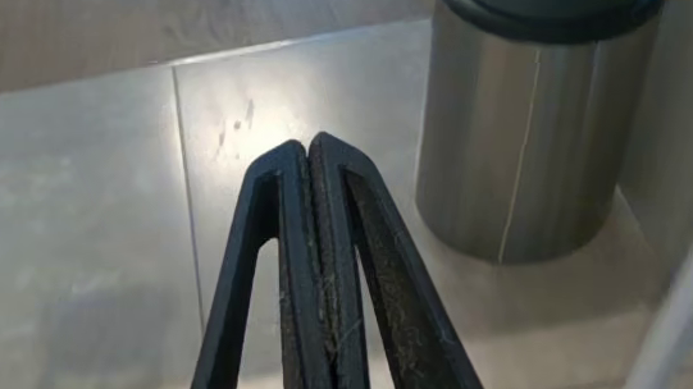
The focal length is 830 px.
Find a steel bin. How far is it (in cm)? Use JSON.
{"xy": [533, 87], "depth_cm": 73.3}
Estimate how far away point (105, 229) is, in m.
0.998
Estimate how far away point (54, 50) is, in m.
1.240
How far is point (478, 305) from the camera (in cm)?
87.4
